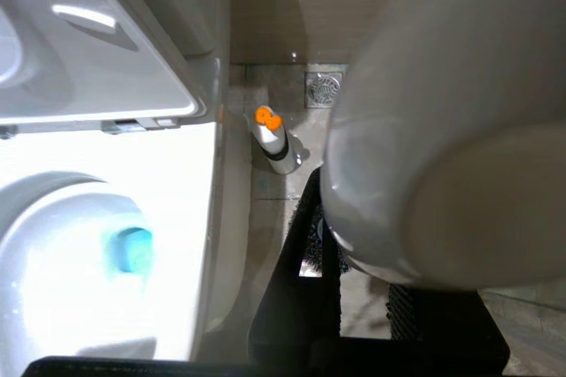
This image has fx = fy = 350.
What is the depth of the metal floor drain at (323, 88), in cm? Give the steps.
Actual span ≈ 10.3 cm
Edge pixels: (323, 72), (323, 108)
Span in the image = 108 − 72 = 36 px
Distance from the camera = focal length × actual span ÷ span in the image = 350 × 10.3 ÷ 36 = 100.1 cm
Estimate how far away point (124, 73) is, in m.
0.33
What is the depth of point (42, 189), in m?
0.46
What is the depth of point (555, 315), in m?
0.74
